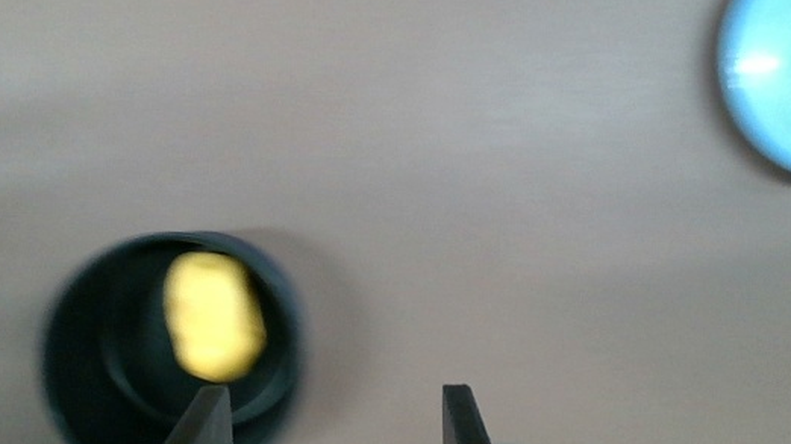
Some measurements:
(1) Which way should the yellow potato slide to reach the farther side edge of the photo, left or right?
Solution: right
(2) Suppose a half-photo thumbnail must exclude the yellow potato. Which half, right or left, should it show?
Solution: right
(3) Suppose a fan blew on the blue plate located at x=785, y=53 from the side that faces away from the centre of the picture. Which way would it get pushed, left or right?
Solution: left
